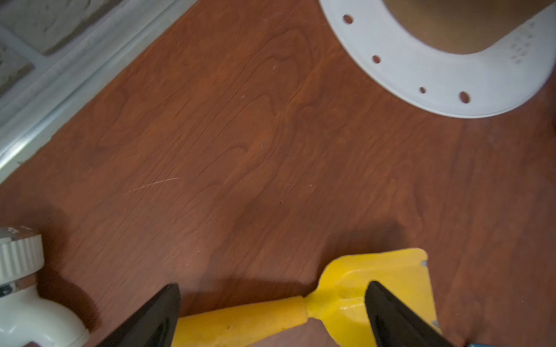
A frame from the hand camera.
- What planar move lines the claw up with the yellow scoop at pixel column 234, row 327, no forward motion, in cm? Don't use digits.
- Three centimetres left, then five centimetres down.
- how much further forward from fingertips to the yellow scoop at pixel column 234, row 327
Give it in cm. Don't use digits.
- One centimetre.
